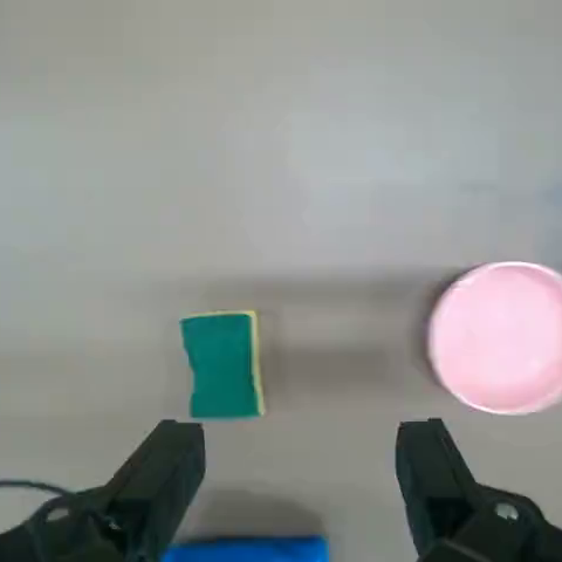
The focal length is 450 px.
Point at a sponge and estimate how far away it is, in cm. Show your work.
Location: (221, 364)
Opposite edges: (218, 312), (225, 418)
Span in the image = sqrt((225 - 218)^2 + (418 - 312)^2) = 106 px
True span ≈ 10.5 cm
Distance from the camera = focal length * true span / span in the image = 450 * 10.5 / 106 = 44.6 cm
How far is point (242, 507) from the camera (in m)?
0.48
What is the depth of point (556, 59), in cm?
40.5
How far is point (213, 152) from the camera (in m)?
0.43
